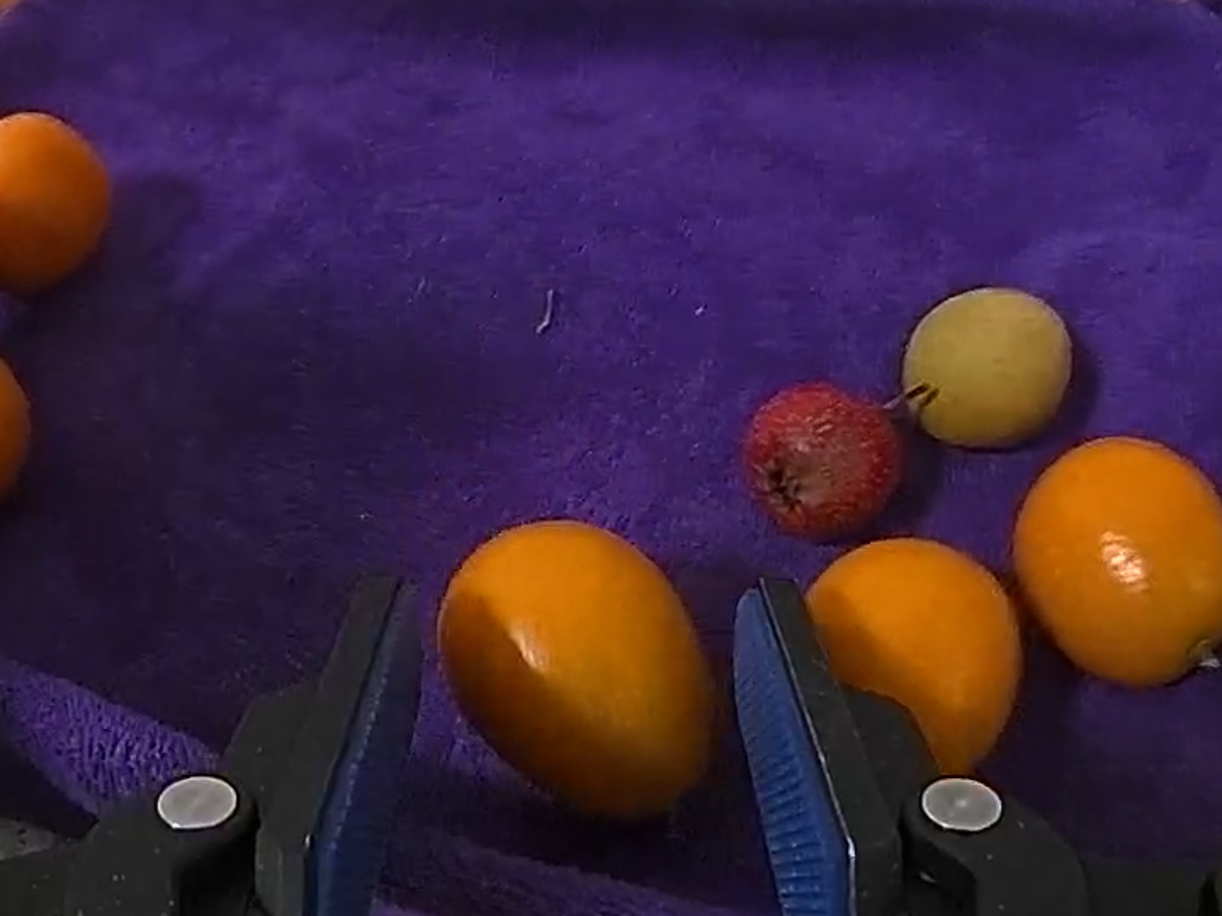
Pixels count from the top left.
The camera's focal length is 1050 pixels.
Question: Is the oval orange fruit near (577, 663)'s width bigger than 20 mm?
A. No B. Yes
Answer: B. Yes

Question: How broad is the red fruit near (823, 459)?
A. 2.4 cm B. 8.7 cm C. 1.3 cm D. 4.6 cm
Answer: A. 2.4 cm

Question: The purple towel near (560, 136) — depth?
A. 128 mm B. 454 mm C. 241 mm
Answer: C. 241 mm

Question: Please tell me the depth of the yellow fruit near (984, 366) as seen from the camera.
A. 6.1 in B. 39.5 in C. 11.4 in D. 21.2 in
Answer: A. 6.1 in

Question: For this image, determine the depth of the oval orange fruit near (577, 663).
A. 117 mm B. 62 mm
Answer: A. 117 mm

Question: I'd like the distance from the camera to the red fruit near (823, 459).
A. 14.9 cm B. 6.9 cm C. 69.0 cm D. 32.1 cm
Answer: A. 14.9 cm

